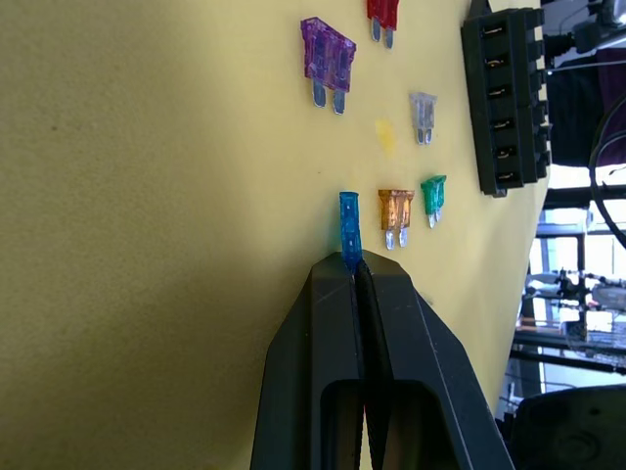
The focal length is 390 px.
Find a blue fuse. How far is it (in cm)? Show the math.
Pixel: (349, 223)
Edge pixels: (347, 191), (353, 272)
Apparent span = √((353 − 347)² + (272 − 191)²) = 81 px
Physical span ≈ 2.1 cm
Distance from the camera = focal length × physical span / apparent span = 390 × 2.1 / 81 = 10.1 cm
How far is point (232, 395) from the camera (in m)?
0.073
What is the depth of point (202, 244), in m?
0.068
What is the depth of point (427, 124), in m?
0.152
